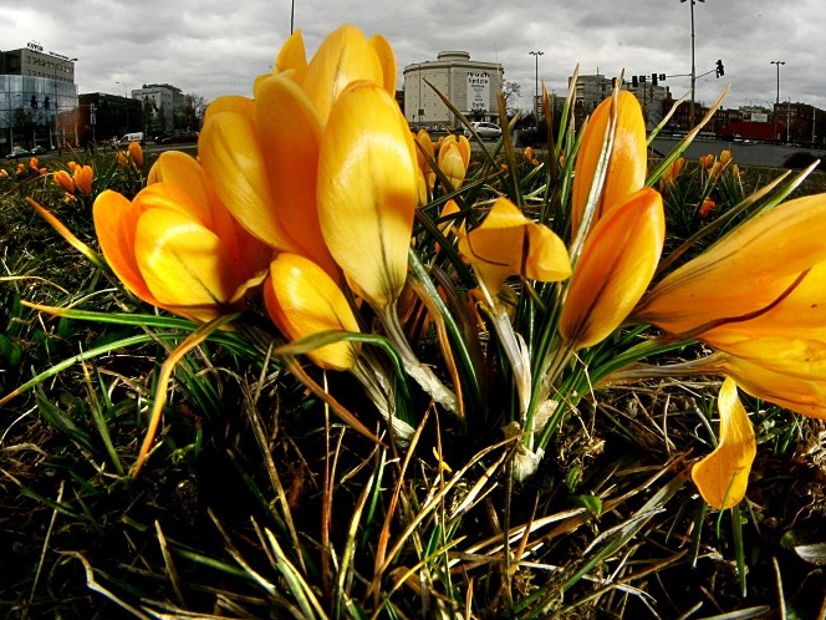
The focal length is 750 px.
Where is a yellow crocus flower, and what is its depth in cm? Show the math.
Position in the image: (367, 191)
Edge pixels: (365, 81), (375, 308)
Size in pixels = sqrt((375 - 365)^2 + (308 - 81)^2) = 227 px
True size: about 3.5 cm
Depth = focal length * true size / size in pixels = 750 * 3.5 / 227 = 11.6 cm
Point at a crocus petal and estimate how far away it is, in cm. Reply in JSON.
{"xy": [760, 260], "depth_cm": 12.4}
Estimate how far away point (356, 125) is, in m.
0.113
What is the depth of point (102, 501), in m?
0.170
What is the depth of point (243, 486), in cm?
16.4
